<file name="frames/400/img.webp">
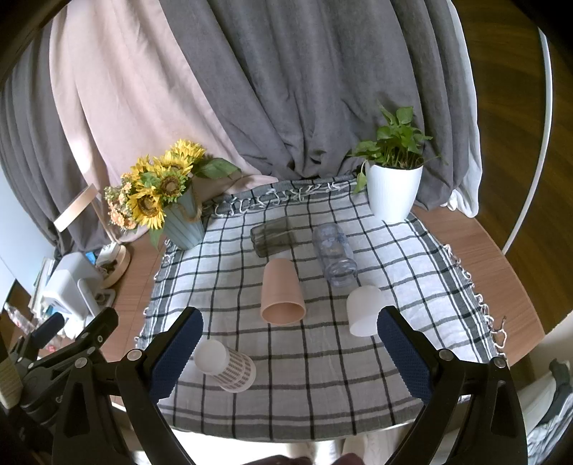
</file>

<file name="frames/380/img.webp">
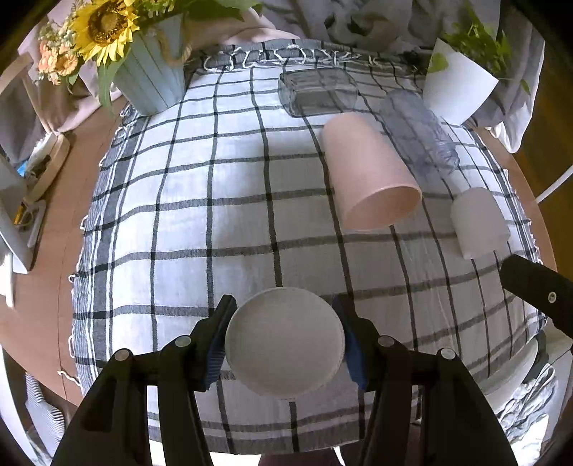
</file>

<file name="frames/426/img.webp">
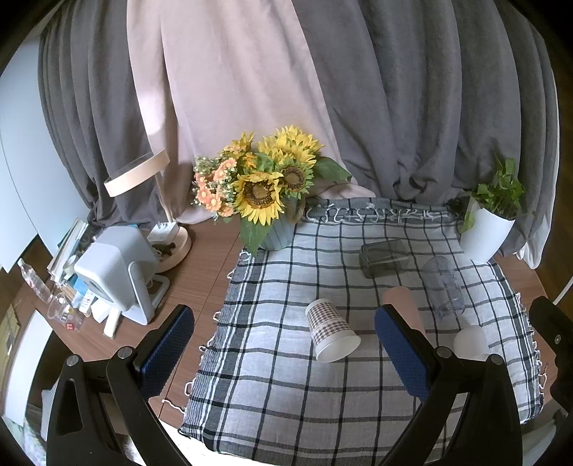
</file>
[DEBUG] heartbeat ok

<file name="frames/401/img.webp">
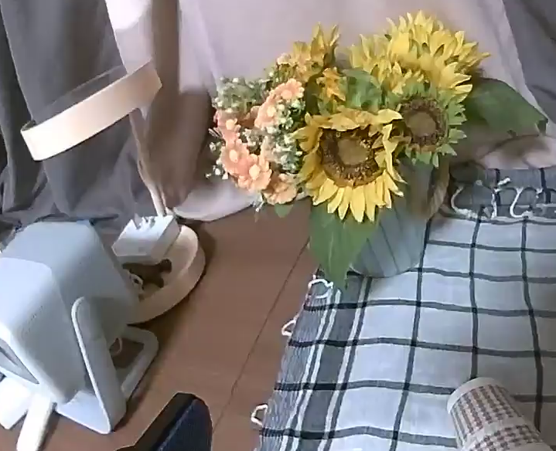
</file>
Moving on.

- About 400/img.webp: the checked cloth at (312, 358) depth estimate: 13 inches
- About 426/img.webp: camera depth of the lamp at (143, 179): 15 inches
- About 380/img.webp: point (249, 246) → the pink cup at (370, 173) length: 5 inches
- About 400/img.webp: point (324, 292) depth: 16 inches
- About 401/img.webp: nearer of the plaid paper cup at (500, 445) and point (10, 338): The plaid paper cup at (500, 445)
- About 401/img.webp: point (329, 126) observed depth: 14 inches
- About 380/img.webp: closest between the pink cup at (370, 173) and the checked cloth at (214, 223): The pink cup
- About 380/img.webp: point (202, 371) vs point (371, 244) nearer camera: Point (202, 371)
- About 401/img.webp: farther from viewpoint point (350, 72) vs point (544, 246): Point (544, 246)
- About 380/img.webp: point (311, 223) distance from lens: 8 inches
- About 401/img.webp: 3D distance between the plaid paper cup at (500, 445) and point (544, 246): 12 inches
